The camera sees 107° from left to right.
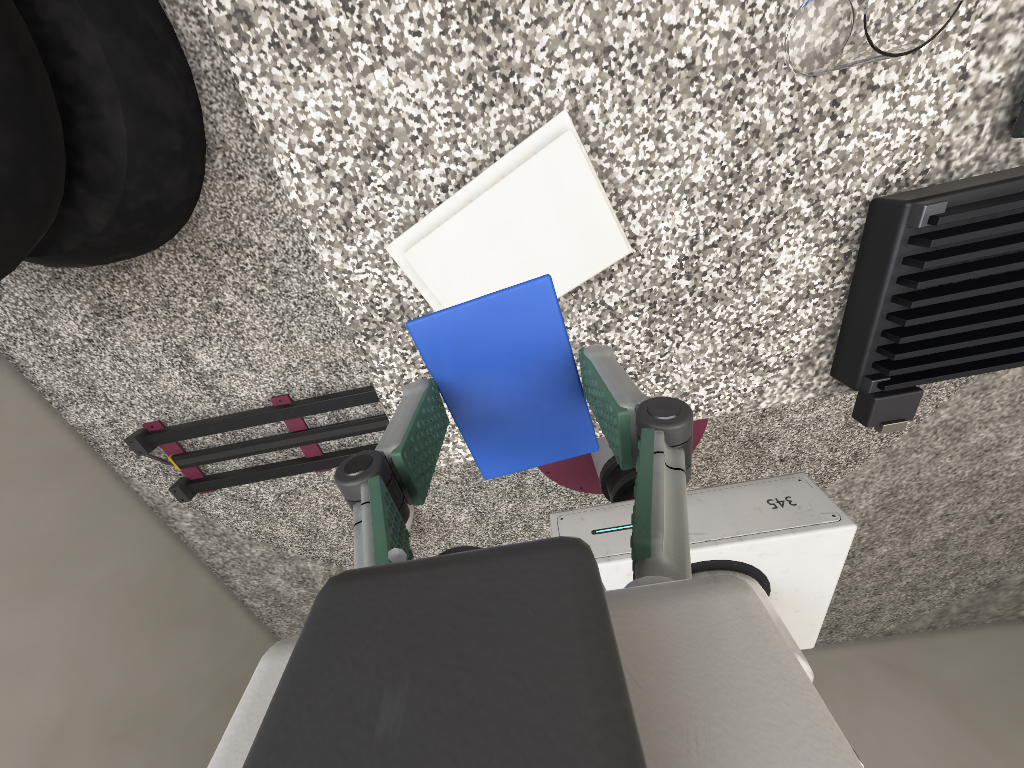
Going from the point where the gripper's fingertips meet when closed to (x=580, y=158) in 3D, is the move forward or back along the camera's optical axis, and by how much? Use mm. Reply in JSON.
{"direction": "forward", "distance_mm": 192}

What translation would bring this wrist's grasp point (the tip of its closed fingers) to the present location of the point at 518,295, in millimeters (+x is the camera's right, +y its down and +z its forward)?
(3, -40, -15)

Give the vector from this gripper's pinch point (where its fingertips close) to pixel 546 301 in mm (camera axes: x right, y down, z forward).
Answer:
(13, -38, -13)

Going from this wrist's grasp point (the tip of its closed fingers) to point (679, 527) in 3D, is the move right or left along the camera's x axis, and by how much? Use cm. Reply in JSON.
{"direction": "right", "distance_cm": 3.8}

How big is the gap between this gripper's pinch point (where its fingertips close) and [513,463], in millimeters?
43

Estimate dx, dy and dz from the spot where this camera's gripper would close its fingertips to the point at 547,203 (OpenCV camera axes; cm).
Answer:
(3.5, -18.2, 21.0)

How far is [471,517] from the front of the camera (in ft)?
4.864

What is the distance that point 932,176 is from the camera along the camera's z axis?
0.394 meters

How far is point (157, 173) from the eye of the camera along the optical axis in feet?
2.593

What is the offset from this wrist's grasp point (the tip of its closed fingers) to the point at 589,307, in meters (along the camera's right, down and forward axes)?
(0.093, -0.098, 0.295)

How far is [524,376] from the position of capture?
0.161 meters

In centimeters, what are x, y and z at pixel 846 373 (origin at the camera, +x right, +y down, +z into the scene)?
(42.1, -1.3, 47.6)

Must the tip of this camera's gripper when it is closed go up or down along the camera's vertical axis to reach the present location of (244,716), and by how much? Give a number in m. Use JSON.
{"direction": "down", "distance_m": 0.039}

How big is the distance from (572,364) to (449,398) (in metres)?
0.055

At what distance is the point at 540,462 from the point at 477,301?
8.6 cm

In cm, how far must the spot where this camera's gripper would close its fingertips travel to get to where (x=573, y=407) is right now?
3.1

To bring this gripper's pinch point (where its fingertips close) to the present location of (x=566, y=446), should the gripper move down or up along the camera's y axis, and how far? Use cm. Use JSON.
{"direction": "down", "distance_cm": 2.4}

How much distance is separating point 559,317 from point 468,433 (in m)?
0.069

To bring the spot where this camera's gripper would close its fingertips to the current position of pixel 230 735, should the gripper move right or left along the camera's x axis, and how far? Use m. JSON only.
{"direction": "left", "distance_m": 0.037}

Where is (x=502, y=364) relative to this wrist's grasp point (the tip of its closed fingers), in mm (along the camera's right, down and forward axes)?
(-4, -14, 0)
